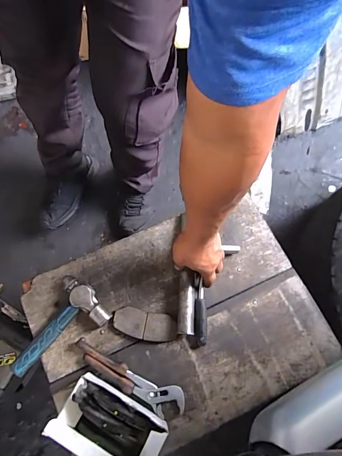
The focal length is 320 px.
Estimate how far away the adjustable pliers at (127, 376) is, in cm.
59.4
